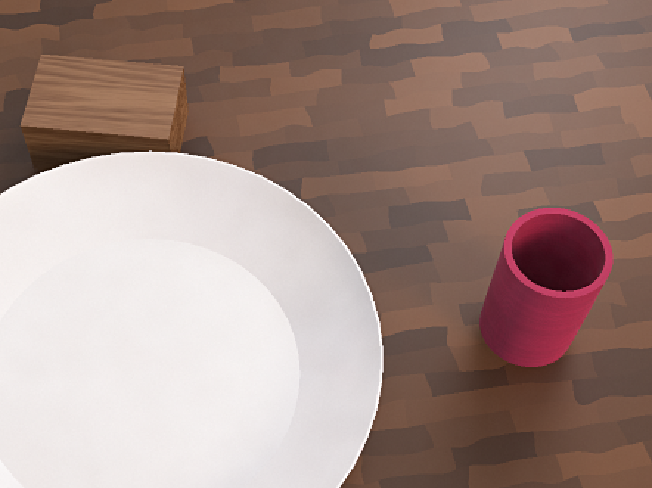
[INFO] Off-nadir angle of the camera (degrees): 33
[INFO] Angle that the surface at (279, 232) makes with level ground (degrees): 33
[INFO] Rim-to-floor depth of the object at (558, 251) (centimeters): 6.0
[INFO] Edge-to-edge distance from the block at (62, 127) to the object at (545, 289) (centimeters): 17.9
